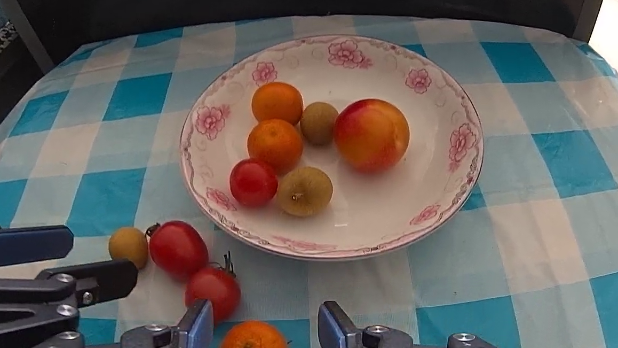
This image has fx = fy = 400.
Measured side to side, is the red apple at 371,131 larger than 5.7 centimeters? (yes/no) Answer: no
Figure out whether the small dimpled orange mandarin at 276,100 or the red apple at 371,131 is nearer the camera. Reply in plain English. Answer: It looks like the red apple is nearer.
What's the range from the camera to the white flowered plate? Round it. Reply in plain English. Answer: Depth: 22 centimeters.
